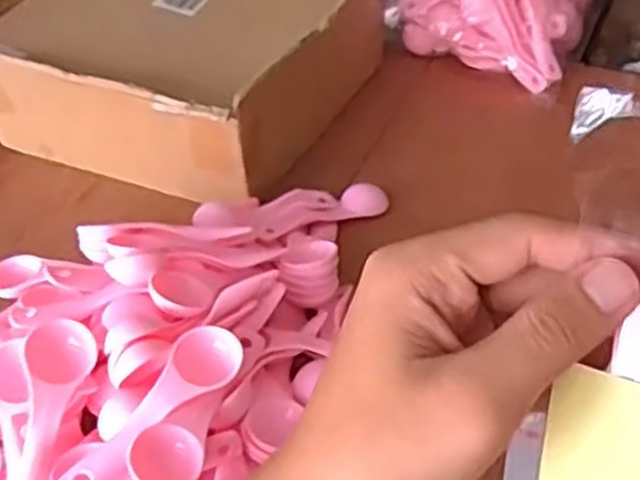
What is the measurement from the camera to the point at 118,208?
0.667 m

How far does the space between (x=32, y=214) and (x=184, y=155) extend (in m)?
0.144

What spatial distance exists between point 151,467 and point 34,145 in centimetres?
41.0

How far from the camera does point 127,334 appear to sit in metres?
0.433

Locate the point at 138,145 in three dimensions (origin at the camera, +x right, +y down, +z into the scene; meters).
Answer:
(-0.139, -0.071, 0.644)

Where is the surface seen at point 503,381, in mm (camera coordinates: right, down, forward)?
(48, 38, 215)

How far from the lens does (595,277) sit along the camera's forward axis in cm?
22.6

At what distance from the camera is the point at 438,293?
0.235 meters

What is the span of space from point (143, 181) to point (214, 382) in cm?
28.7

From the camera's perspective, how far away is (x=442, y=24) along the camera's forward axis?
2.575 ft

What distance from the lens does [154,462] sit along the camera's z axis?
1.279 ft

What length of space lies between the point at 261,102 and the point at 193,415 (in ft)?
0.868

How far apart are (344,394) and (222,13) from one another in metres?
0.549

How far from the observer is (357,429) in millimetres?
224

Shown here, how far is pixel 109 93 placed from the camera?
61.7cm

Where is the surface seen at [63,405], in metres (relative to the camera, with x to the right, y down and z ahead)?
(-0.130, 0.085, 0.415)

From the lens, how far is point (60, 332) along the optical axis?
0.429 meters

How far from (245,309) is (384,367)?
0.807 ft
